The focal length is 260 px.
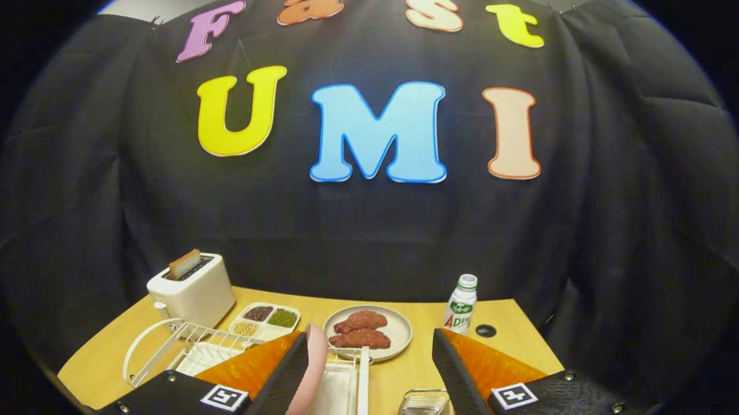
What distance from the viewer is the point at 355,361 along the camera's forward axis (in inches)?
16.29

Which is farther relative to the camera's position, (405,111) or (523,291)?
(523,291)

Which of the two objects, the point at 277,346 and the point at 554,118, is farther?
the point at 554,118

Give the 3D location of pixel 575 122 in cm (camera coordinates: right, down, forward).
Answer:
(64.0, -32.8, 58.6)

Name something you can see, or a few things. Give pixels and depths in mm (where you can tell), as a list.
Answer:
- wooden table [407, 378]: 388 mm
- pink plate [311, 375]
- small bottle [460, 305]: 443 mm
- white toaster [192, 288]: 451 mm
- white wire dish rack [343, 409]

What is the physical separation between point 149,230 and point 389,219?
34.64 inches

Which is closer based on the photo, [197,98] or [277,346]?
[277,346]

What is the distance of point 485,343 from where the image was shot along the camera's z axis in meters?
0.48

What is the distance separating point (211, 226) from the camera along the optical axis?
2.319ft

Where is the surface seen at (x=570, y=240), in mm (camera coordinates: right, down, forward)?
(658, 106, 662)

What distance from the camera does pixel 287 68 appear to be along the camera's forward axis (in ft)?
2.02

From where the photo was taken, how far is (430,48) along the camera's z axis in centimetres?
58.7

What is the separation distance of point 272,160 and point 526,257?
0.80 meters

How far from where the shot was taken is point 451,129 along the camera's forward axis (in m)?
0.62

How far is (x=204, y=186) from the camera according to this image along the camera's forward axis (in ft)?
2.25

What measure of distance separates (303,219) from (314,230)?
0.05 metres

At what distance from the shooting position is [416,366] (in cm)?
42.4

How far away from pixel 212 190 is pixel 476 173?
751 millimetres
